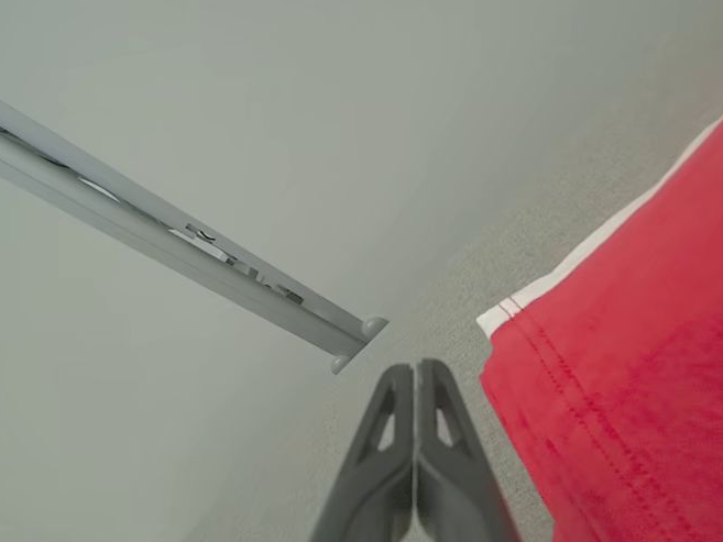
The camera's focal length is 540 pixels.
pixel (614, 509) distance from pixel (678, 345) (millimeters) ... 42
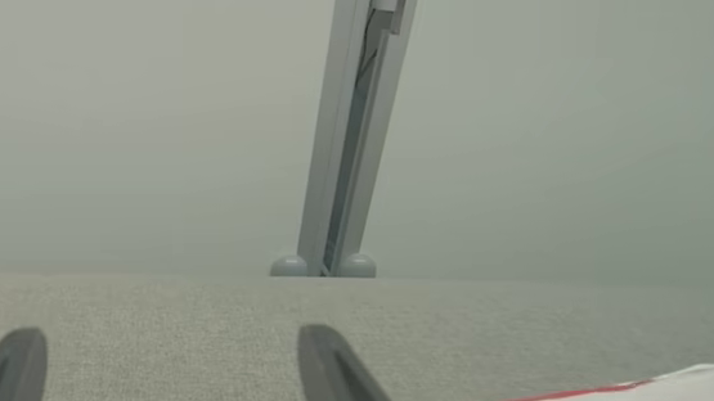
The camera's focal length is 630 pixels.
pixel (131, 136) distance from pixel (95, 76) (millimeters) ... 65
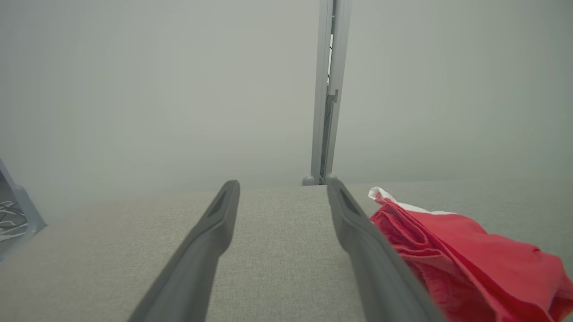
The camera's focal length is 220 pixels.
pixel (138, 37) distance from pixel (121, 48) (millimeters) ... 52
